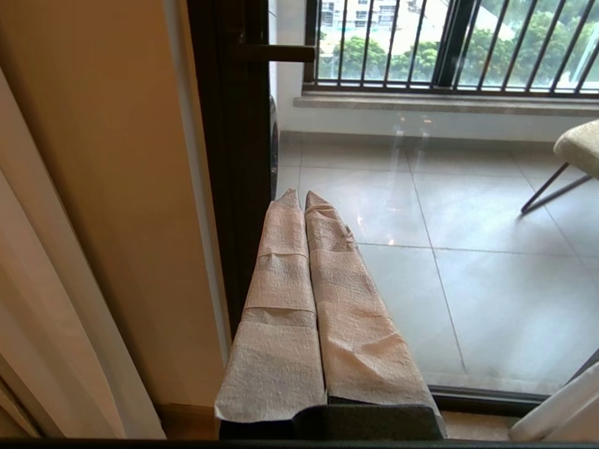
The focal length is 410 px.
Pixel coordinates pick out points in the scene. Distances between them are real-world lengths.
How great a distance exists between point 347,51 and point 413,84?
349 millimetres

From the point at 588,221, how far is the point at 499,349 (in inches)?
29.37

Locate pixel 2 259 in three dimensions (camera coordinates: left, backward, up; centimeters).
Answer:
(38.6, -49.6, -4.5)

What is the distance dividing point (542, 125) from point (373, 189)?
2.719 ft

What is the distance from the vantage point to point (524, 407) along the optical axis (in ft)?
3.757

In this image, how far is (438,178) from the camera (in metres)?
1.835

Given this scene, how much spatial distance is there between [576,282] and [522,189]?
47.3 centimetres

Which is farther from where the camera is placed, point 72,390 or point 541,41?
point 541,41

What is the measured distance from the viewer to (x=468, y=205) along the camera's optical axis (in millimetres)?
1731

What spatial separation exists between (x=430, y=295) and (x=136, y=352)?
39.00 inches

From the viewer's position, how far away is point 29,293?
0.538 m

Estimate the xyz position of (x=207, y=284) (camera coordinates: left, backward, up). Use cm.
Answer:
(16.6, -71.8, -11.0)

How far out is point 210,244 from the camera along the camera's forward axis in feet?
2.313

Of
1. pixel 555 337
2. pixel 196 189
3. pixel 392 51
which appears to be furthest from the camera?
pixel 392 51

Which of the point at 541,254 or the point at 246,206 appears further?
the point at 541,254

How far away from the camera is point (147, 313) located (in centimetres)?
78.0

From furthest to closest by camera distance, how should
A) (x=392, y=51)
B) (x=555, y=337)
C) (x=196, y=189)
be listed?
(x=392, y=51) > (x=555, y=337) > (x=196, y=189)

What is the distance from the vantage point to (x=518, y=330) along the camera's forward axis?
1.333 meters

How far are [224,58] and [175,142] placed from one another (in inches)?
5.09

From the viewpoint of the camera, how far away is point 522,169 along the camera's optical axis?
73.67 inches

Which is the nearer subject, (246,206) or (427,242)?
(246,206)

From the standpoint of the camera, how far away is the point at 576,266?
4.950 feet

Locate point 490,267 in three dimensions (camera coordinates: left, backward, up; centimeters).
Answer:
(-68.4, -151.5, -15.7)
